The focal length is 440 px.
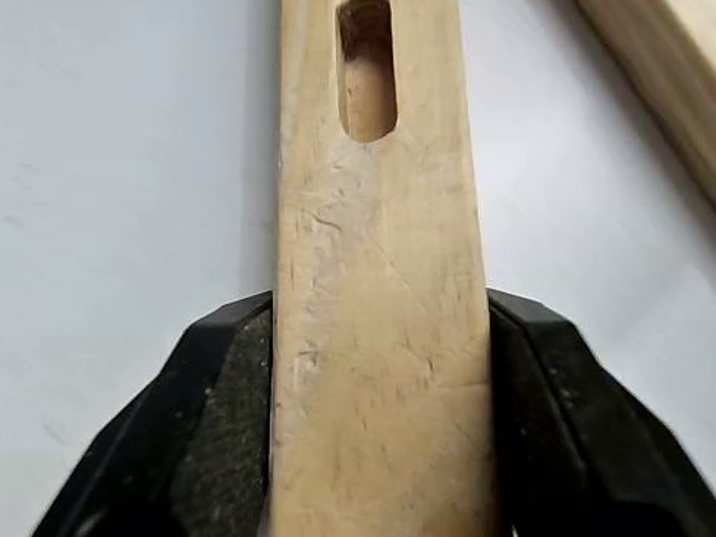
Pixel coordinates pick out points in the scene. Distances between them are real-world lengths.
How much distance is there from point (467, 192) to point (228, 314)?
5.1 cm

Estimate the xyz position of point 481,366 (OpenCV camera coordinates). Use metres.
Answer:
(0.022, 0.017, 0.077)

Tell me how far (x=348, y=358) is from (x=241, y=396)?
0.064ft

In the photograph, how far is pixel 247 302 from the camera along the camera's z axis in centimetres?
8.7

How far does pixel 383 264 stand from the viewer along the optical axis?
84 millimetres

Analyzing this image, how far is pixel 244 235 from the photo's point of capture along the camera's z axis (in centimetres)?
11.0

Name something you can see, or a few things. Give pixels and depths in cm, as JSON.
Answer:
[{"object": "slotted leg", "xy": [379, 213], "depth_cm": 8.7}]

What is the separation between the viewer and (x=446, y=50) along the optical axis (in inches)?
3.74

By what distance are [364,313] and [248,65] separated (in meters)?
0.083

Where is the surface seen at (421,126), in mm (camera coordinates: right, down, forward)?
(13, -29, 91)

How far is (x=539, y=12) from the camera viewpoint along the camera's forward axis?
0.424 feet

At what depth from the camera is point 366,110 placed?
0.336 feet

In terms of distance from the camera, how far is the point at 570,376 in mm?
61

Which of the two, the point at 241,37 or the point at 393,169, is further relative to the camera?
the point at 241,37

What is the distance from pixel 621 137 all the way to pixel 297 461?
0.114 meters

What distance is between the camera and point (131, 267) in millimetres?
107

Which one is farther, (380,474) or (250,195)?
(250,195)

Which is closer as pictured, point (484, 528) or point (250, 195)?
point (484, 528)
